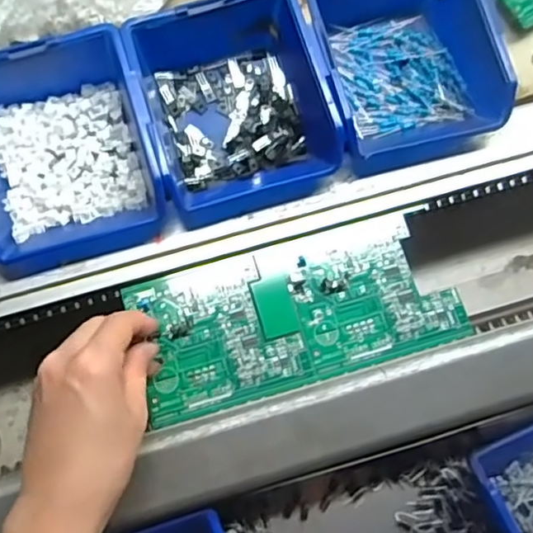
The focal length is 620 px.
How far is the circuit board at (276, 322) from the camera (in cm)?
41.7
